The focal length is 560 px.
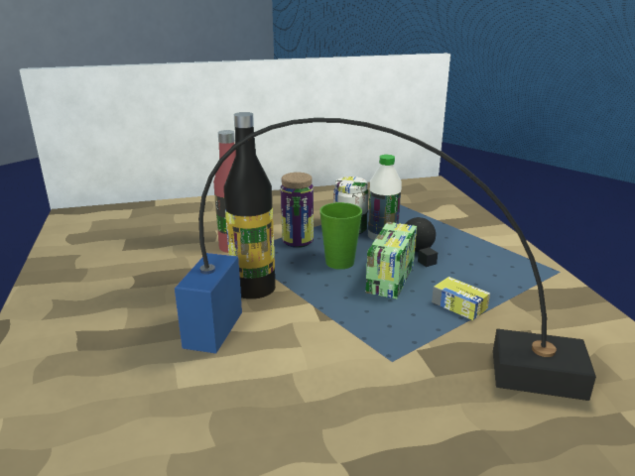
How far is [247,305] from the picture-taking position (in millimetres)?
913

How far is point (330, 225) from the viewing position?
980 millimetres

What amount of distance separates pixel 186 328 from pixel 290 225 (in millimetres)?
354

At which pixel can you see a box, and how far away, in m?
[390, 260], 0.904 m

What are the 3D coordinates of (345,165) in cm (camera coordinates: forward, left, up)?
(145.4, -7.4, 19.0)

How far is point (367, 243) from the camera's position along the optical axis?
3.677ft

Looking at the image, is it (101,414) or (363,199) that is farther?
(363,199)

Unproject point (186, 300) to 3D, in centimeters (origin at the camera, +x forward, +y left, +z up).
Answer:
(76.8, 18.1, -8.7)

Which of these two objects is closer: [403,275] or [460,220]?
[403,275]

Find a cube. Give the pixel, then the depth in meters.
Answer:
(428, 257), 1.022 meters

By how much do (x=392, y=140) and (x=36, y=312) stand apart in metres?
0.935

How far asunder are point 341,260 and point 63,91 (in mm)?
734

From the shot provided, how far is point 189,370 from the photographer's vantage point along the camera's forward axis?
0.766 metres

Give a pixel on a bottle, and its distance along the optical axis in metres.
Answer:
(250,215), 0.867 metres

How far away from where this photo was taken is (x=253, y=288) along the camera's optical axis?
923mm

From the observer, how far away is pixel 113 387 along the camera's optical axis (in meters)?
0.734

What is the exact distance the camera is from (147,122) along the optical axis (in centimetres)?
129.2

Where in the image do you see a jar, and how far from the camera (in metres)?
(297,209), 1.062 metres

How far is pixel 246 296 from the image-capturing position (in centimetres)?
93.0

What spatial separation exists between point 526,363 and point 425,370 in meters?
0.132

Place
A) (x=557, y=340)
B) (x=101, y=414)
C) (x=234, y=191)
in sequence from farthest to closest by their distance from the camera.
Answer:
(x=234, y=191) → (x=557, y=340) → (x=101, y=414)
